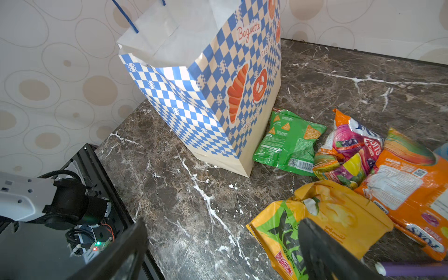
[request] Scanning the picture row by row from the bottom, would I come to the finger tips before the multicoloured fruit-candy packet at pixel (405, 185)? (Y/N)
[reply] Y
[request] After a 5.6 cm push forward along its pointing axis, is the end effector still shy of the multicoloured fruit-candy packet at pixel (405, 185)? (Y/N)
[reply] Y
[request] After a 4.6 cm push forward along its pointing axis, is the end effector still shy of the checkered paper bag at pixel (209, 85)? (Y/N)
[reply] Y
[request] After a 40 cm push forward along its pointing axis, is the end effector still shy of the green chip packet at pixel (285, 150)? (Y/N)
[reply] N
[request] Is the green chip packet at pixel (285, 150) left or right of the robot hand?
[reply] Right
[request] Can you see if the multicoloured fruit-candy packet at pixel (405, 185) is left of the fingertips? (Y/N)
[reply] N
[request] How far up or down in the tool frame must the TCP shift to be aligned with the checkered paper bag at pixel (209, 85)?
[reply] Up by 6.0 cm
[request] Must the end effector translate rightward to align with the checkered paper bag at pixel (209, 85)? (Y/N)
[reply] N
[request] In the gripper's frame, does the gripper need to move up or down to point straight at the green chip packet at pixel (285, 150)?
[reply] Down
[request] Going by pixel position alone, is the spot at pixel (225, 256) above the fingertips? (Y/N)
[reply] N
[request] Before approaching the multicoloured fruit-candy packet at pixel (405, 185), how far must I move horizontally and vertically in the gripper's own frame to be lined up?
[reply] Right by 28.5 cm, down by 8.4 cm
